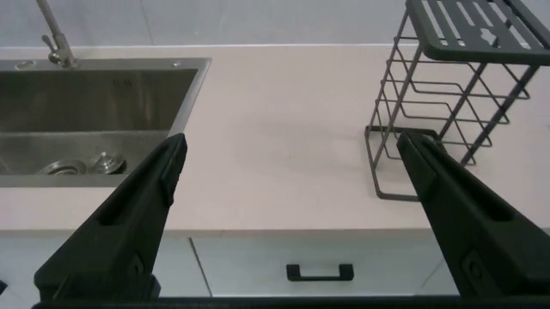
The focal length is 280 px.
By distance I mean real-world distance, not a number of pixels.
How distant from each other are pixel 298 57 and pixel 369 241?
1.608 ft

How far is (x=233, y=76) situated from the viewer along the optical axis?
0.625 metres

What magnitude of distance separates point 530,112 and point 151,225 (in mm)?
670

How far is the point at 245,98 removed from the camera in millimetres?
556

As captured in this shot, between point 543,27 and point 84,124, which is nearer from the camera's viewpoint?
point 543,27

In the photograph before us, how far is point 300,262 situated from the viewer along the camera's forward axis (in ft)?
1.321

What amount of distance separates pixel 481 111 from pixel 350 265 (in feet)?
1.253

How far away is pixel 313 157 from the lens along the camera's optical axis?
0.425 m

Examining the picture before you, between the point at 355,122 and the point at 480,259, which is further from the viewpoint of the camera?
the point at 355,122

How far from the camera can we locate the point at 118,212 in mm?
84

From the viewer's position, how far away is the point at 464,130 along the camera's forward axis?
1.537 ft

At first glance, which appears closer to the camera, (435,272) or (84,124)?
(435,272)

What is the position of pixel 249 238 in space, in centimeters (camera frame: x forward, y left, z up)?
(35.4, 2.8, -10.1)

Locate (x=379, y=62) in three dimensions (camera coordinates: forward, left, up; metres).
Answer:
(0.670, -0.260, 0.232)

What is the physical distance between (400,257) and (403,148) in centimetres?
32.2

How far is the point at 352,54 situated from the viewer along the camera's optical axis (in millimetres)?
701

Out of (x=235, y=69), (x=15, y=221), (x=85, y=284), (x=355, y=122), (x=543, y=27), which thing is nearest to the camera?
(x=85, y=284)

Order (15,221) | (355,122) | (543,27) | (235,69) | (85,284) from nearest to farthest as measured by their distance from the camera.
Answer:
(85,284) < (543,27) < (15,221) < (355,122) < (235,69)

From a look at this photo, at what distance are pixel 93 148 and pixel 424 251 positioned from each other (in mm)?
768

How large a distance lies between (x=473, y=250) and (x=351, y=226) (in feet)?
0.871

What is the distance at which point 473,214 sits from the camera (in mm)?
80

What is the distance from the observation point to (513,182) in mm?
382

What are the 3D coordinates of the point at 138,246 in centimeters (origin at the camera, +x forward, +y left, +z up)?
(8.1, 3.9, -2.6)
